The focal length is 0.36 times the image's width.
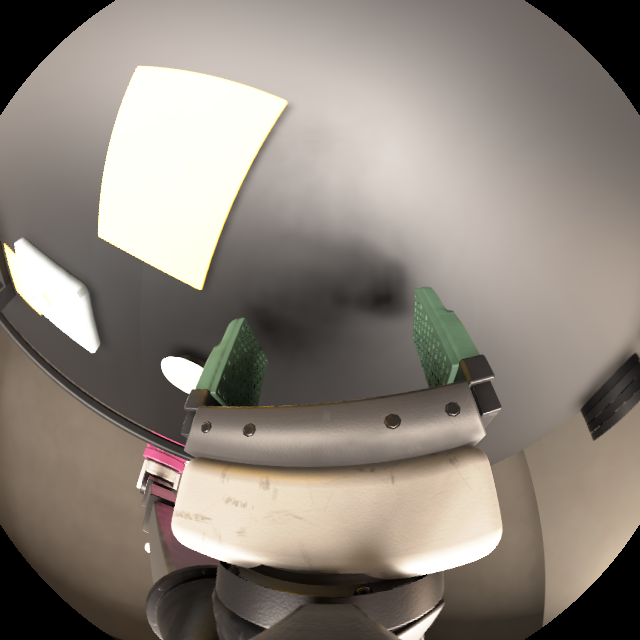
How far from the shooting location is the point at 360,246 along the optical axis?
117 millimetres

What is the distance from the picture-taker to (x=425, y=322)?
3.93 inches

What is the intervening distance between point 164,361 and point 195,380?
1.30 inches

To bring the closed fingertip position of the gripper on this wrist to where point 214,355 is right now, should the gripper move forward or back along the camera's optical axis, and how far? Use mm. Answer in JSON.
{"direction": "back", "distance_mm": 25}

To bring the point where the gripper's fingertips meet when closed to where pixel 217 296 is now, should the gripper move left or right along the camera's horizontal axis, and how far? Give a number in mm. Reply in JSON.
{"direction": "left", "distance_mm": 75}

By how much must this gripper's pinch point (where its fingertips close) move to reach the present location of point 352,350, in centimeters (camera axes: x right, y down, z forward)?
(1.7, 1.8, 3.8)

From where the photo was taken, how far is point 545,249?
0.331 ft

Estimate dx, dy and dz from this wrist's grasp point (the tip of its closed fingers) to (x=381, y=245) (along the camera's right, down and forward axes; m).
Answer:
(0.026, -0.045, -0.016)

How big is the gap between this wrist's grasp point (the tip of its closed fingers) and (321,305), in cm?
1.9

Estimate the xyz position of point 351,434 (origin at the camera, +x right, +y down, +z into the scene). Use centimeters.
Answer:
(0.9, 3.1, 5.6)

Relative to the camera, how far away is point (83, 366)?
0.237 meters

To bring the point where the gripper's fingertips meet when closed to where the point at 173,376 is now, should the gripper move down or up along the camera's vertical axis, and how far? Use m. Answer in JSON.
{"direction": "down", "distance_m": 0.048}

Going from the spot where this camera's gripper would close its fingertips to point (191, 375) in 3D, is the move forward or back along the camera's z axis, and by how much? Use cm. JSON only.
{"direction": "forward", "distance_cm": 4.3}

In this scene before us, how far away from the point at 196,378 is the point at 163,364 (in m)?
0.034

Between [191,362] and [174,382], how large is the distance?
0.052 m

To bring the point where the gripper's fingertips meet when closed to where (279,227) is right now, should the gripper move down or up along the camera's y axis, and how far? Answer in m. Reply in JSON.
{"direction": "up", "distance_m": 0.053}

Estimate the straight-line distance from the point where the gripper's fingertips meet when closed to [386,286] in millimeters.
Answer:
41

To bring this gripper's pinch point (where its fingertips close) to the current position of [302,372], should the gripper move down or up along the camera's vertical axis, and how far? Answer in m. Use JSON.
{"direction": "down", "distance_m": 0.039}

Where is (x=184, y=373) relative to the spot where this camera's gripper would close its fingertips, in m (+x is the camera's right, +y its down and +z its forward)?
(-0.127, 0.042, 0.043)

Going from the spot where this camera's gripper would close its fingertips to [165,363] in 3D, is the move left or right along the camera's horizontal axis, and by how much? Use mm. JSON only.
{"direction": "left", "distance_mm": 143}
